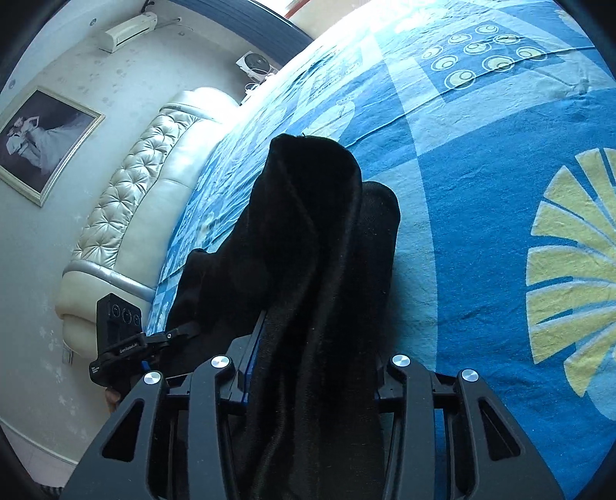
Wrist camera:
For this image, is the spot at pixel (x=365, y=252) less than 53 millimeters away from the camera?
(A) No (B) Yes
-> A
For this image, is the spot at pixel (x=328, y=149) less than 200 millimeters away from the camera?
(A) No (B) Yes
-> B
For this image, is the spot at pixel (x=501, y=296) less than 140 millimeters away from the camera?
(A) Yes (B) No
-> A
